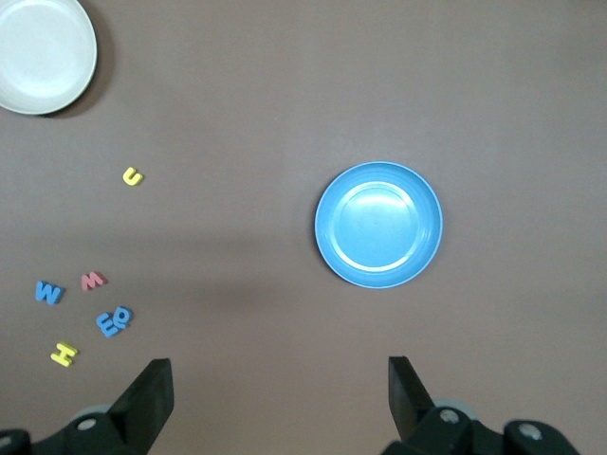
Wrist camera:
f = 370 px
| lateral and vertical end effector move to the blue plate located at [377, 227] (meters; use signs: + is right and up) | [0.130, 0.012] |
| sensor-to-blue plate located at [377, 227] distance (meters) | 0.585 |
